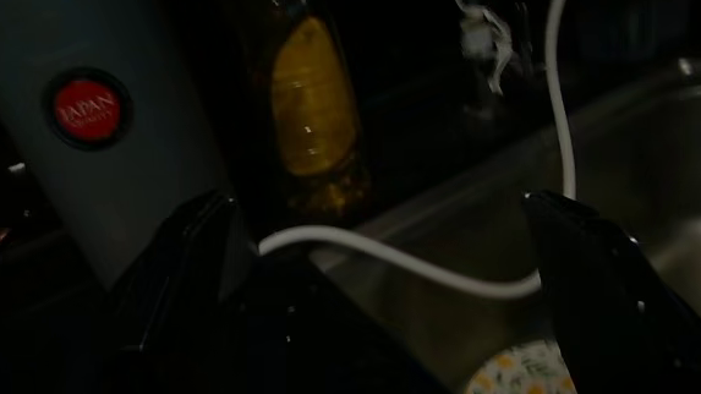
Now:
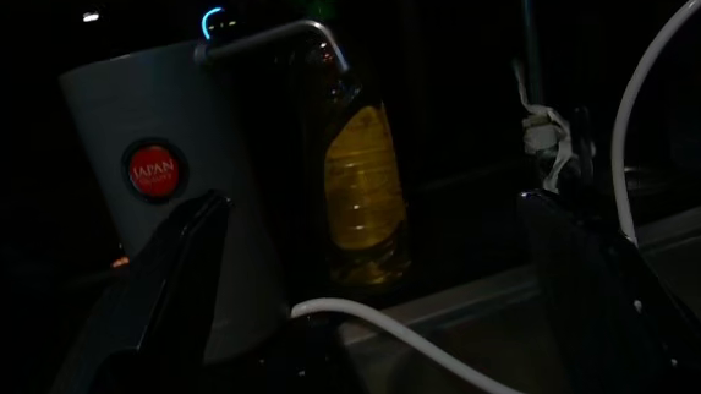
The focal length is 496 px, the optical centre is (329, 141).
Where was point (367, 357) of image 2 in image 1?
[347, 280]
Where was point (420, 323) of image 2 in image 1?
[392, 235]
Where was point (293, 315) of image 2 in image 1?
[261, 252]
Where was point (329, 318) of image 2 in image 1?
[299, 248]
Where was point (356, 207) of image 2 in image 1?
[307, 129]
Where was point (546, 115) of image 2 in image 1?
[482, 16]
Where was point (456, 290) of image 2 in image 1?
[418, 199]
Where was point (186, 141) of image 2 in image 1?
[123, 68]
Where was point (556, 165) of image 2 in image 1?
[499, 67]
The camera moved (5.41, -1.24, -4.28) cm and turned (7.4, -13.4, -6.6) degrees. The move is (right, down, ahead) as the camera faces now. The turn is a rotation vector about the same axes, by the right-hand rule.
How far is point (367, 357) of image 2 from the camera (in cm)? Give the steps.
Same point in image 1: (347, 280)
Lens distortion: small
With the camera's turn undone = (347, 280) rotated by (-7.4, 13.4, 6.6) degrees = (448, 367)
Disparity in x = 448 − 367 = 81 px
Pixels from centre = 448 − 329 = 119 px
Depth = (focal length × move right − pixels from centre × move ahead) / disparity = (496 × 5.41 − 119 × (-4.28)) / 81 = (2683.36 − (-509.32)) / 81 = 3192.68 / 81 = 39.4 cm
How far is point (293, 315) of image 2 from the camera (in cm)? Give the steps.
Same point in image 1: (261, 252)
Lens distortion: small
With the camera's turn undone = (261, 252) rotated by (-7.4, 13.4, 6.6) degrees = (361, 318)
Disparity in x = 361 − 293 = 68 px
Pixels from centre = 361 − 329 = 32 px
Depth = (focal length × move right − pixels from centre × move ahead) / disparity = (496 × 5.41 − 32 × (-4.28)) / 68 = (2683.36 − (-136.96)) / 68 = 2820.32 / 68 = 41.5 cm
